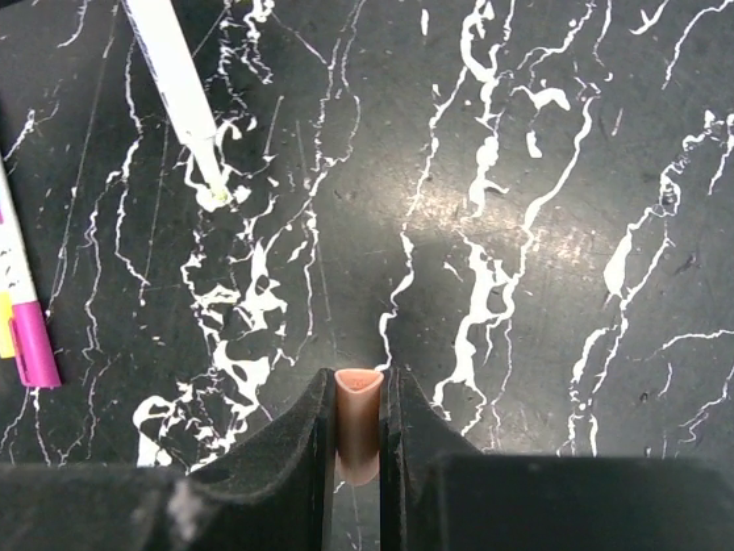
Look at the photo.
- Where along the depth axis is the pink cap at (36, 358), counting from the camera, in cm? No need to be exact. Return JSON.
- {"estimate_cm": 24}
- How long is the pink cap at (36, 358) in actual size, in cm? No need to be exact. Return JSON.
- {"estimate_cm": 4}
